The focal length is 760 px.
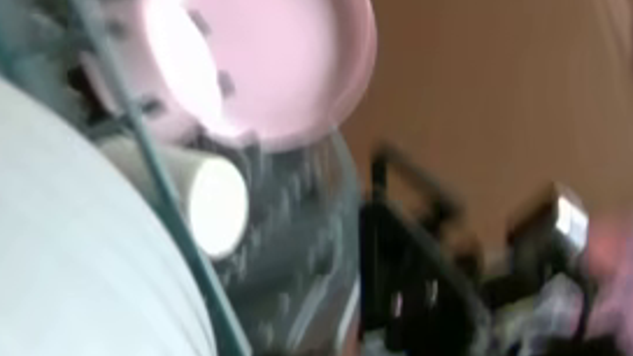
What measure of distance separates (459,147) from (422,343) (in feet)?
2.034

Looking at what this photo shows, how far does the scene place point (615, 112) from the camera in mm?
995

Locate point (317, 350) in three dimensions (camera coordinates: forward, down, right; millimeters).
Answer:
(611, 139, 0)

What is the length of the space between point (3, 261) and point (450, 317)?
39.3cm

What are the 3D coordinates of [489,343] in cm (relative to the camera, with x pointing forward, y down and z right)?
(46.5, 9.9, 10.2)

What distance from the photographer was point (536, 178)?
1021 mm

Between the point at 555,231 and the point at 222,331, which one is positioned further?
the point at 555,231

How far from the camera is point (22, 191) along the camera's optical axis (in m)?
0.072

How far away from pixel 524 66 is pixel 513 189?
0.519 ft

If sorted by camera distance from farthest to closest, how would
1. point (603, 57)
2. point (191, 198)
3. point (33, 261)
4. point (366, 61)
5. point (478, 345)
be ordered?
point (603, 57), point (366, 61), point (478, 345), point (191, 198), point (33, 261)

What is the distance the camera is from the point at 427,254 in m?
0.441

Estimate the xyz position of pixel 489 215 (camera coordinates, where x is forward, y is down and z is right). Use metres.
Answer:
(1.038, 0.051, 0.225)

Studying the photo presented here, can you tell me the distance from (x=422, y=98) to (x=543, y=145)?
0.164 meters

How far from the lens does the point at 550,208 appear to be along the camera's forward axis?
509mm

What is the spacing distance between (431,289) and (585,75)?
2.117ft

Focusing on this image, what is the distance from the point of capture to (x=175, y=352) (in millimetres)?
79

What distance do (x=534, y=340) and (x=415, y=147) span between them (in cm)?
57.9

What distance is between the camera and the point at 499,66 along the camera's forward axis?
1010mm

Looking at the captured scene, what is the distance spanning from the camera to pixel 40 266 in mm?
67

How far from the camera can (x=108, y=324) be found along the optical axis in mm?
70

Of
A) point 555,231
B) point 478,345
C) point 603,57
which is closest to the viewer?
point 478,345

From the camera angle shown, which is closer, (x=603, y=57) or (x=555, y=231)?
(x=555, y=231)

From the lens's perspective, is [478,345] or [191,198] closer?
[191,198]
